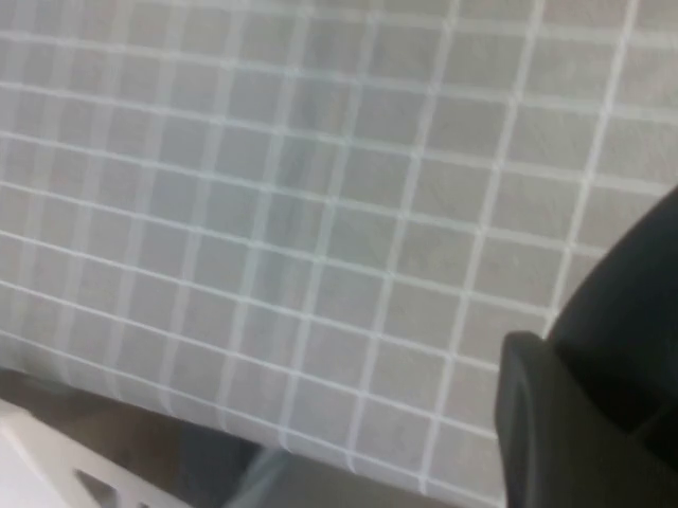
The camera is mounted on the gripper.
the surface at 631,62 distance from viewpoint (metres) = 0.35
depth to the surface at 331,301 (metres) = 0.41
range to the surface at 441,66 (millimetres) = 387
